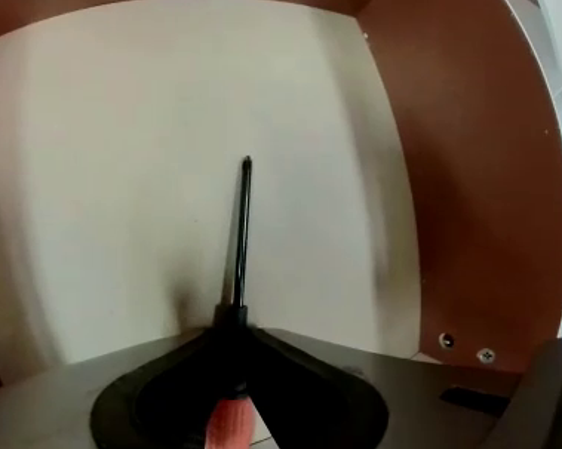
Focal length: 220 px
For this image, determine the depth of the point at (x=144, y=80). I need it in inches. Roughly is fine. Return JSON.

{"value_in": 3}

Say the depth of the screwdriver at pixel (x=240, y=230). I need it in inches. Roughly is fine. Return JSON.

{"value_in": 4}

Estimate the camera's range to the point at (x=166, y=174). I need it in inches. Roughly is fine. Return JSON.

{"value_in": 3}

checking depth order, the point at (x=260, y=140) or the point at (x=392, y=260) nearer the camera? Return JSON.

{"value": "point at (x=260, y=140)"}

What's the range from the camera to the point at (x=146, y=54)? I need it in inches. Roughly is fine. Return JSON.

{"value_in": 3}

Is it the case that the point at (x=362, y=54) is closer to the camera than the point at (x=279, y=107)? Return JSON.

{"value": false}

